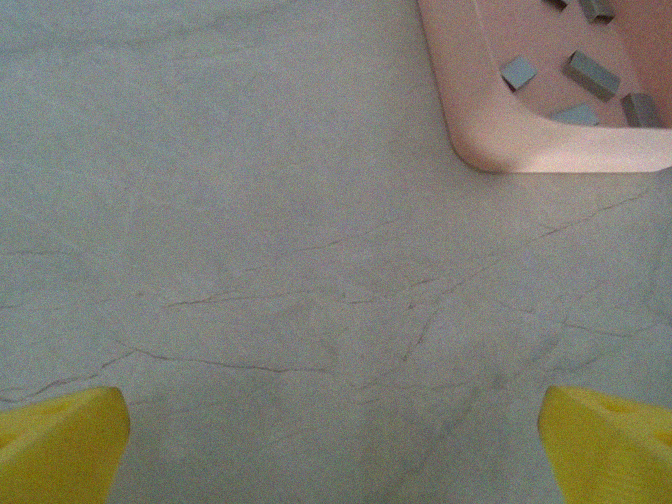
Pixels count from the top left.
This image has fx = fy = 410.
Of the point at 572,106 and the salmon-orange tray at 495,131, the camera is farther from the point at 572,106.
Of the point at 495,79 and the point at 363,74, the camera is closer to the point at 495,79.
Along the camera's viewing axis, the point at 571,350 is 16cm out.
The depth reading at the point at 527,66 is 19cm.
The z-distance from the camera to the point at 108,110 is 15cm.
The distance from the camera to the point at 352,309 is 14cm.
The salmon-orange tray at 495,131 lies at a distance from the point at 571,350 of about 9cm.
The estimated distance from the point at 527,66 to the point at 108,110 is 18cm.
